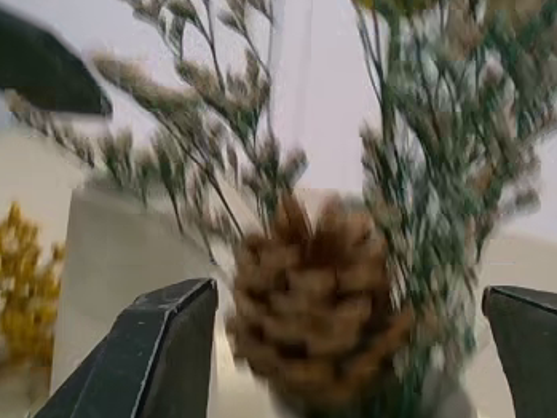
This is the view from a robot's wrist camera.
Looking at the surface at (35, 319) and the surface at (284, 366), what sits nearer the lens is the surface at (284, 366).
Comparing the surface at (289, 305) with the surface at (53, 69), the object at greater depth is the surface at (53, 69).
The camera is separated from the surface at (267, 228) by 14.1 cm.
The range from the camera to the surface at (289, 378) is 13.2 cm.
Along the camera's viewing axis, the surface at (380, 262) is 12.7 cm out.
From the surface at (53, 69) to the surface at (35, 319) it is 19.9 cm.
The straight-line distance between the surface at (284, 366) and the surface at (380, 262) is 3.0 cm.
